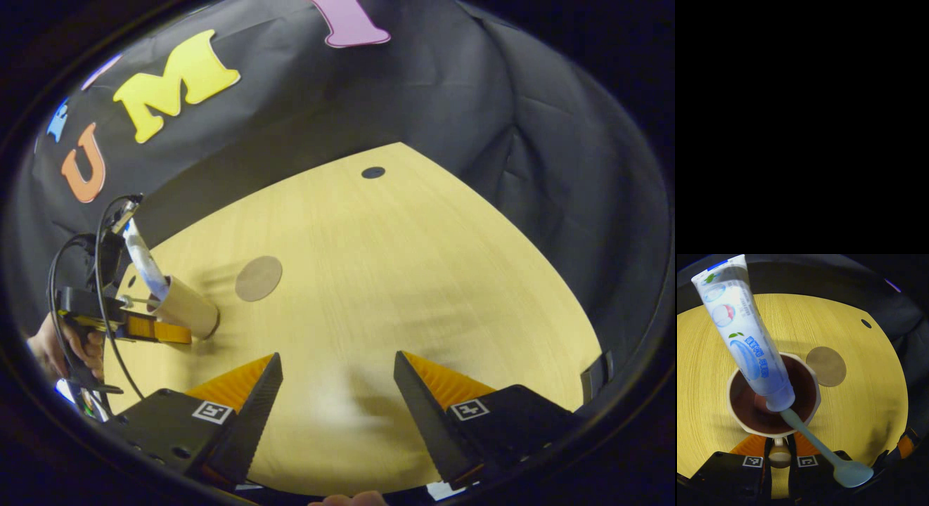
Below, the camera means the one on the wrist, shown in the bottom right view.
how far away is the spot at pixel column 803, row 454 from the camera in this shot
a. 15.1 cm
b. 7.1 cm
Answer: b
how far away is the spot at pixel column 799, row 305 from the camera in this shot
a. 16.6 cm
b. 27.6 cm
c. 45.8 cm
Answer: b
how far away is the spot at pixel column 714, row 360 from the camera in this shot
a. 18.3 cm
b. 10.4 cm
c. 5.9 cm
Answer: a
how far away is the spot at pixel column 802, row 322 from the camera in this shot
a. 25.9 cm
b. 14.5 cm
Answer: a
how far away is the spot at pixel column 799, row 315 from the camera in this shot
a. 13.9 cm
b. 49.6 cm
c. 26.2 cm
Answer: c
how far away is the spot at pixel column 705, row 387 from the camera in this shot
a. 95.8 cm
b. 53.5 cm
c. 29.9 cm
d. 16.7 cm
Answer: d
